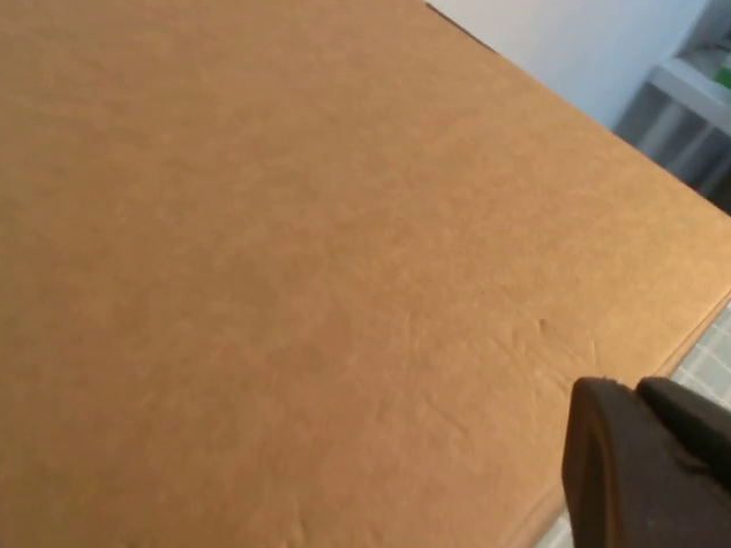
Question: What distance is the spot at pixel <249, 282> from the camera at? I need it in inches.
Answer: That's 7.4 in.

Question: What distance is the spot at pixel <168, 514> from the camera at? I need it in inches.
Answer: That's 5.5 in.

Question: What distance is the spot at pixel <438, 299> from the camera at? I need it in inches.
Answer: That's 8.2 in.

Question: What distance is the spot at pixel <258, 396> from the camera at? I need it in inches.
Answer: That's 6.5 in.

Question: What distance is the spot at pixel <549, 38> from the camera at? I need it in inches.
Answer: That's 29.8 in.

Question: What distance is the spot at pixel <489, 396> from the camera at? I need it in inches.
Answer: That's 7.4 in.

